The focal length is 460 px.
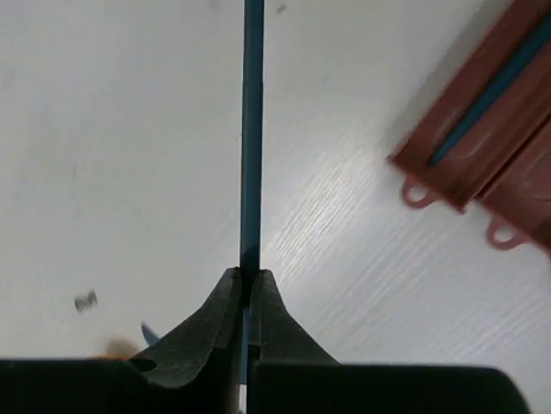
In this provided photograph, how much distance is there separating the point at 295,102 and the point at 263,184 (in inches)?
2.22

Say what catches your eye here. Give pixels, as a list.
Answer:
- thin blue plastic stick (254, 96)

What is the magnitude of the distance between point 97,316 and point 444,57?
1.071 ft

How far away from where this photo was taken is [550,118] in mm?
238

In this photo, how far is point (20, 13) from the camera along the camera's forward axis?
33.2cm

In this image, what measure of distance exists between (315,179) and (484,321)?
0.133m

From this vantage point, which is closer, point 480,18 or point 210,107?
point 480,18

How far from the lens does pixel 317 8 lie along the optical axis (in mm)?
264

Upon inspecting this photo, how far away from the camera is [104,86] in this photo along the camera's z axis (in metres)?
0.325

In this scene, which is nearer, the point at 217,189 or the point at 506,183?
the point at 506,183

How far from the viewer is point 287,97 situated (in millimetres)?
283

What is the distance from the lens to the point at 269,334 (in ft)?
0.295

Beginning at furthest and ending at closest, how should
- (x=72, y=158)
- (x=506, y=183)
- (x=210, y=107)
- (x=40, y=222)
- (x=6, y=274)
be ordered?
1. (x=6, y=274)
2. (x=40, y=222)
3. (x=72, y=158)
4. (x=210, y=107)
5. (x=506, y=183)

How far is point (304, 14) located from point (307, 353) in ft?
0.756

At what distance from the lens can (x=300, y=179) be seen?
0.294 meters

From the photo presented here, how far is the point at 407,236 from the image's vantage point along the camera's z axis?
280mm

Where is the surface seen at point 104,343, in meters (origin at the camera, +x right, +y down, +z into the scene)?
(-0.148, 0.118, 0.392)

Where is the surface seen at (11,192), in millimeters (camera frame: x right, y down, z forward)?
(-221, -12, 382)
